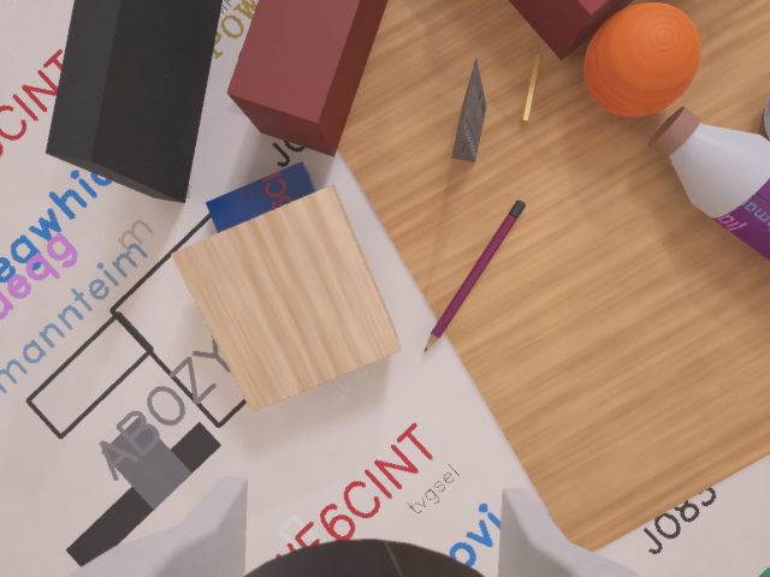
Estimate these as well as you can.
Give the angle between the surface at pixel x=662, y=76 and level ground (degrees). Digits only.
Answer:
38
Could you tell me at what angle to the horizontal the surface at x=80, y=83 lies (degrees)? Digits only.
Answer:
0
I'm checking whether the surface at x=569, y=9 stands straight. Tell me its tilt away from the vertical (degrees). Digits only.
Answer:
0
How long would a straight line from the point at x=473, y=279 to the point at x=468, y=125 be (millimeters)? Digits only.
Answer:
102
